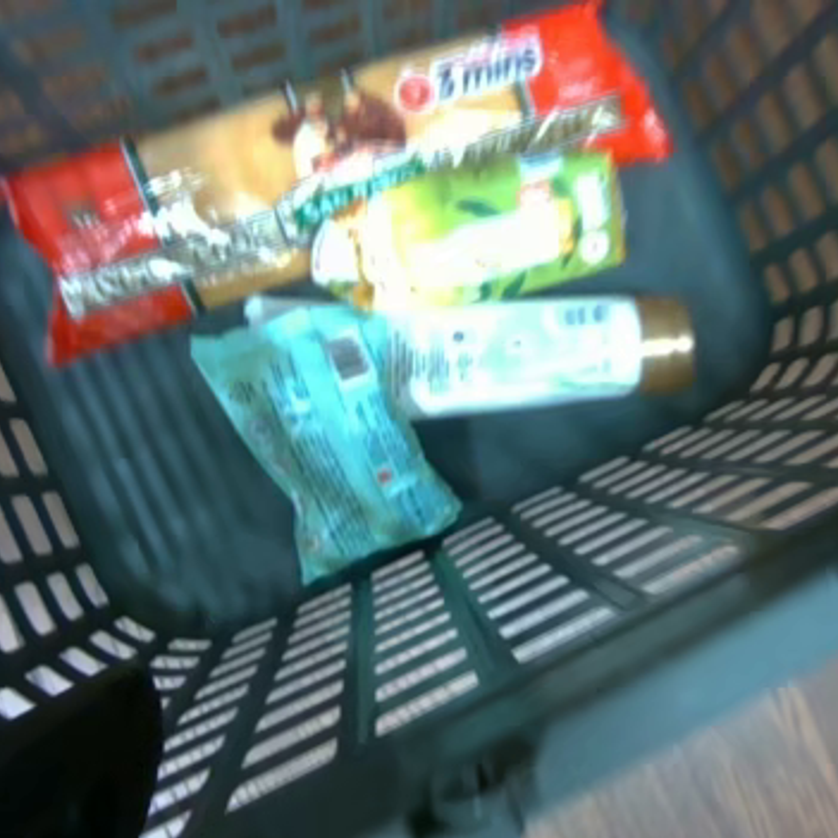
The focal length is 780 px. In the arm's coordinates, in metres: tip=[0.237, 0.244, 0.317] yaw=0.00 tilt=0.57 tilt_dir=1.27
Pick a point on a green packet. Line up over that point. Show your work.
Green packet: at (290, 368)
Going straight down, the gripper lands at: (415, 557)
Gap right in the image ≈ -0.053 m
Gap up in the image ≈ 0.078 m
Image right, in the arm's axes = (cos(yaw), sin(yaw)) = (cos(0.00), sin(0.00)) = (1.000, 0.000)
Image up, in the arm's axes = (-sin(yaw), cos(yaw)) = (0.000, 1.000)
Move = gap right × image right + gap up × image up = -0.053 × (1.000, 0.000) + 0.078 × (0.000, 1.000) = (-0.053, 0.078) m
Target = tip + move = (0.237, 0.244) + (-0.053, 0.078) = (0.184, 0.322) m
Distance to move = √((-0.053)² + 0.078²) = 0.094 m
Already lined up (within 0.02 m)? 0.094 ≥ 0.02, so no
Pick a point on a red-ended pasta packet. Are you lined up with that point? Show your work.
Red-ended pasta packet: at (173, 218)
Going straight down, the gripper lands at: (415, 557)
Gap right in the image ≈ -0.106 m
Gap up in the image ≈ 0.144 m
Image right, in the arm's axes = (cos(yaw), sin(yaw)) = (cos(0.00), sin(0.00)) = (1.000, 0.000)
Image up, in the arm's axes = (-sin(yaw), cos(yaw)) = (0.000, 1.000)
Move = gap right × image right + gap up × image up = -0.106 × (1.000, 0.000) + 0.144 × (0.000, 1.000) = (-0.106, 0.144) m
Target = tip + move = (0.237, 0.244) + (-0.106, 0.144) = (0.131, 0.388) m
Distance to move = √((-0.106)² + 0.144²) = 0.179 m
Lined up (within 0.02 m)? 0.179 ≥ 0.02, so no
